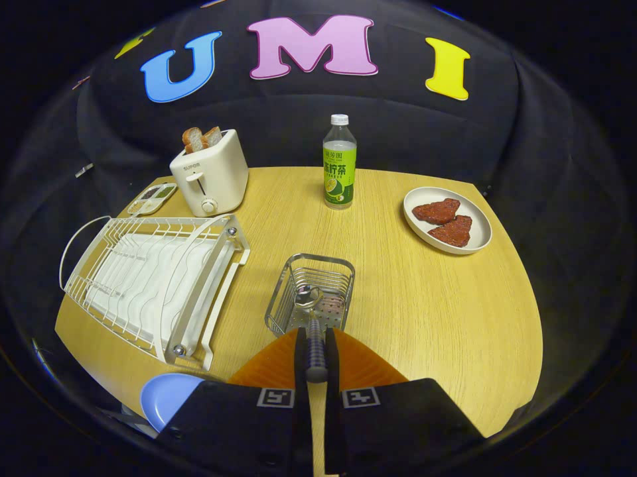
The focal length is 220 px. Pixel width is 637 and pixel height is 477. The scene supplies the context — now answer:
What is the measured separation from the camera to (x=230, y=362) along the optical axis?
0.22 meters

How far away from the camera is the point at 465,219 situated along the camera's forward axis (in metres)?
0.37

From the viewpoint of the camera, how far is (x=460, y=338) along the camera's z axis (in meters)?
0.22

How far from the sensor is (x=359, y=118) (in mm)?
529

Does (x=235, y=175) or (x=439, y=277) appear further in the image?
(x=235, y=175)

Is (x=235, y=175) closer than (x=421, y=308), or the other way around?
(x=421, y=308)

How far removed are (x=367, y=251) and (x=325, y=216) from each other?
0.404ft

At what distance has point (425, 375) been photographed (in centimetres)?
19.1

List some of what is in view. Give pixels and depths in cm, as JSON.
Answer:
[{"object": "wooden counter", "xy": [432, 311], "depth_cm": 25.9}]

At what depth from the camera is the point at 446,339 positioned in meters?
0.22

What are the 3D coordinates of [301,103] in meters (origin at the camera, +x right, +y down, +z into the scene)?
(-0.048, -0.439, 0.501)

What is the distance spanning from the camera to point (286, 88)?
1.512 feet

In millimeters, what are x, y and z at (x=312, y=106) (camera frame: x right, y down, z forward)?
(-16, -430, 507)

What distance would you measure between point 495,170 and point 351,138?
0.70 meters

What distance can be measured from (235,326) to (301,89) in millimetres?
649

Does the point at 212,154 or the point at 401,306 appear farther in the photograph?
the point at 212,154

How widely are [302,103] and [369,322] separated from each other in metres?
0.62

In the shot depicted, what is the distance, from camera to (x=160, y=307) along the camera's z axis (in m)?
0.16
